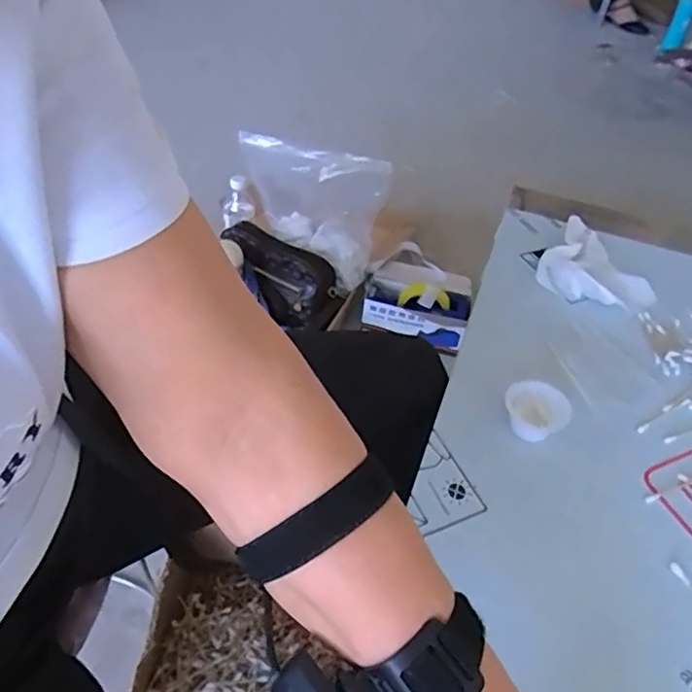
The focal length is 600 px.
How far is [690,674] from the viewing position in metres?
0.388

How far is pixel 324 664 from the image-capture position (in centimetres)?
73.3

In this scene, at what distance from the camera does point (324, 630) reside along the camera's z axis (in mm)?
274

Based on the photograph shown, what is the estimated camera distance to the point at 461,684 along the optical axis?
0.251 m

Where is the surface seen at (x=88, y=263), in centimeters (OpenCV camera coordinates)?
(-9.0, -2.9, 20.8)

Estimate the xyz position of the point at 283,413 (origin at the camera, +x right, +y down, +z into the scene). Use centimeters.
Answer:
(-2.7, 2.9, 25.8)

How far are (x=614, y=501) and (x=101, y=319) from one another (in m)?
0.418

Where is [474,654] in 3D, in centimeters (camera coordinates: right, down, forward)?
(5.7, 13.7, 26.3)

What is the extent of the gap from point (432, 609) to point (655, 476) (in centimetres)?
31.3

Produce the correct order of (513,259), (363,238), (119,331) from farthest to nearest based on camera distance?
(363,238)
(513,259)
(119,331)

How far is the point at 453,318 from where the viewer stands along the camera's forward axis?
1141mm

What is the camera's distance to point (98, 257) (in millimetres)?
208

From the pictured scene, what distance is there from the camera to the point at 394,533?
26.8cm

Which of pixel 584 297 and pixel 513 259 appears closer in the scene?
pixel 584 297

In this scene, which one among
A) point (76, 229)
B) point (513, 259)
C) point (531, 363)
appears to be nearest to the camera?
point (76, 229)

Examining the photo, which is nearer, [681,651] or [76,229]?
[76,229]

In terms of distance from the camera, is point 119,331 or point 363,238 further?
point 363,238

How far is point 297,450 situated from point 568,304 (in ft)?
1.535

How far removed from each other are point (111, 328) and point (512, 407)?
0.358 m

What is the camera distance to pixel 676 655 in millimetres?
394

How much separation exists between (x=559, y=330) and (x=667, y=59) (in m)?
2.370

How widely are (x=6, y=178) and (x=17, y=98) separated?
23 mm

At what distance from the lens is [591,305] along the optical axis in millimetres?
630
